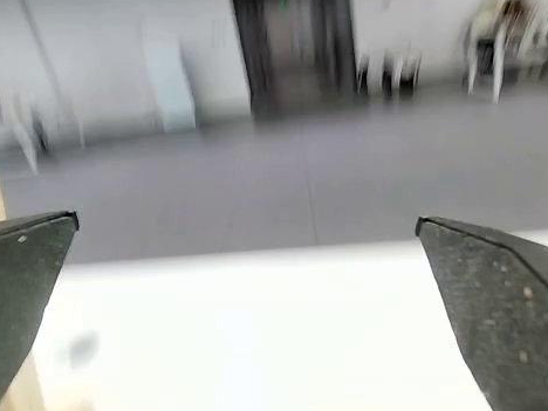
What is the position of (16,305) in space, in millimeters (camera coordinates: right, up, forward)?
(-54, -21, 72)

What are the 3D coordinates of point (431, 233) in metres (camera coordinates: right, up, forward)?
(0.040, -0.007, 0.095)

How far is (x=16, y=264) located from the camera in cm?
7.2

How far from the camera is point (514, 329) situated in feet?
0.223

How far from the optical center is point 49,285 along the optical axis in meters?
0.085

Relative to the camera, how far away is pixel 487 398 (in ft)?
0.253

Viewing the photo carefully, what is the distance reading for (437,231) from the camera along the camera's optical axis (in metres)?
0.092

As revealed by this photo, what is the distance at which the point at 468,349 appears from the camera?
0.082 m

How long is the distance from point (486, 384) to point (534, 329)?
0.021 meters

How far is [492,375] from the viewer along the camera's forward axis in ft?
0.243

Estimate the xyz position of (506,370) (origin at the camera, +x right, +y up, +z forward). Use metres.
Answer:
(0.043, -0.031, 0.070)

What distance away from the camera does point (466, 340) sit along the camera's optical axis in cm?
8.3

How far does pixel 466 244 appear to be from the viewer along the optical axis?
0.265ft
